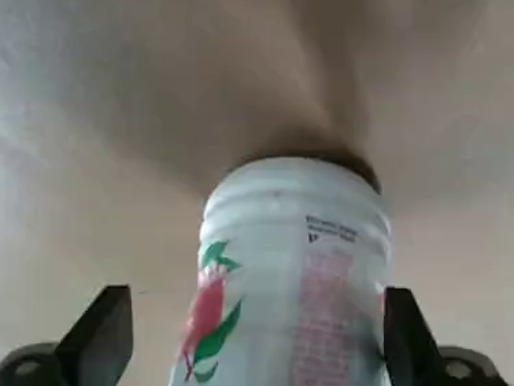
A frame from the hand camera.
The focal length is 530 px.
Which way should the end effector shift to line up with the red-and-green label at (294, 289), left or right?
Relative to my fingers, the red-and-green label at (294, 289) is on my right.
